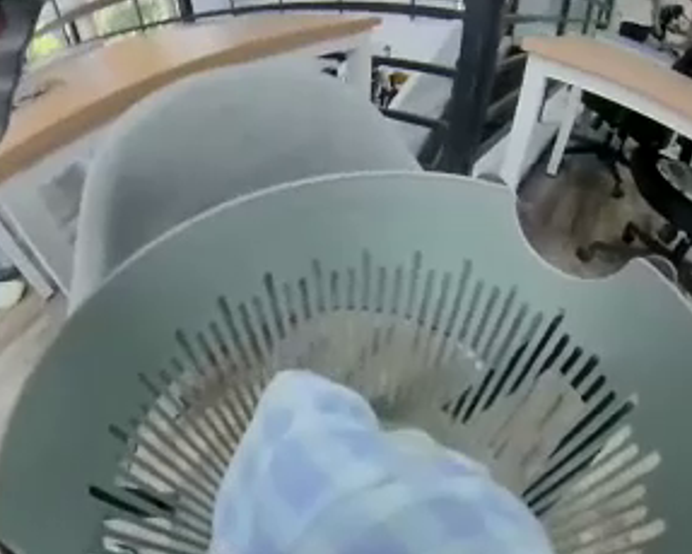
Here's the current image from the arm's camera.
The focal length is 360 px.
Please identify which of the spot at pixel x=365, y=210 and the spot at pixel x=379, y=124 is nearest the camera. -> the spot at pixel x=365, y=210
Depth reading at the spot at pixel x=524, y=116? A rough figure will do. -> 96 cm
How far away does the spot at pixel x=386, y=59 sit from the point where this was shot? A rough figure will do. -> 119 cm
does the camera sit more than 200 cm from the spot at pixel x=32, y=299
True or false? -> false
